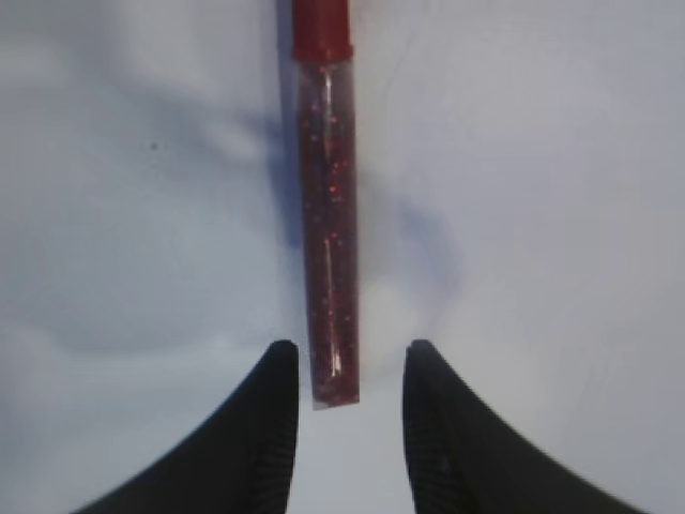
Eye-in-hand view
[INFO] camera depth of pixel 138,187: 13.4 centimetres
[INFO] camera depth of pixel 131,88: 12.4 centimetres
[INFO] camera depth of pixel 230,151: 13.1 centimetres
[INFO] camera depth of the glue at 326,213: 12.9 centimetres
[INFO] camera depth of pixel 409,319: 15.5 centimetres
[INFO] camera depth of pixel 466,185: 13.8 centimetres
